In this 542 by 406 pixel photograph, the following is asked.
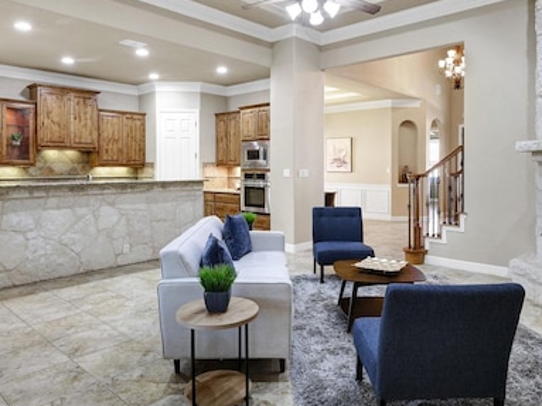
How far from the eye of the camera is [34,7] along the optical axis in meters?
4.09

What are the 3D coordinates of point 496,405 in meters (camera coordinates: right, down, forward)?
(1.11, 0.99, 2.11)

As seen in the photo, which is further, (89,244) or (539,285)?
(89,244)

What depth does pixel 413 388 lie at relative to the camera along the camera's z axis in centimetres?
206

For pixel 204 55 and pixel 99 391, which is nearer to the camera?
pixel 99 391

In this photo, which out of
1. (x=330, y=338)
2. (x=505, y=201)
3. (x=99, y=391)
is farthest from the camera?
(x=505, y=201)

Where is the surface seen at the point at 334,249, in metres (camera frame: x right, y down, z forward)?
(0.68, 0.48, 4.41)

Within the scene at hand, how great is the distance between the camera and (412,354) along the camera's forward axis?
199 cm

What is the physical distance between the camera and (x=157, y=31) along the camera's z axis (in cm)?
510

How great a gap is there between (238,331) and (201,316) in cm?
48

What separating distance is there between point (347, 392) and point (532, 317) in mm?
2208

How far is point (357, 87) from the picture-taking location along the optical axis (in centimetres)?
797

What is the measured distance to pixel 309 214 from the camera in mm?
6512

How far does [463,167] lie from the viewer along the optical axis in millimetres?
5231

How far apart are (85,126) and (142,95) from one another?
1.47 metres

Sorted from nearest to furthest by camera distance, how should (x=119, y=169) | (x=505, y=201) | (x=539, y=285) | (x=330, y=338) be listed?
(x=330, y=338) < (x=539, y=285) < (x=505, y=201) < (x=119, y=169)

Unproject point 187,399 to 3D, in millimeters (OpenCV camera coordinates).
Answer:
(-466, 1094, 2463)

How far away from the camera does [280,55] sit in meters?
6.27

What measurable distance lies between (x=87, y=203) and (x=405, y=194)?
748cm

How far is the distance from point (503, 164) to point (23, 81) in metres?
7.53

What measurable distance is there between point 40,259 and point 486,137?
550cm

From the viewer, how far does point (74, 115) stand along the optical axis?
24.6ft

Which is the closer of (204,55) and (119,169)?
(204,55)
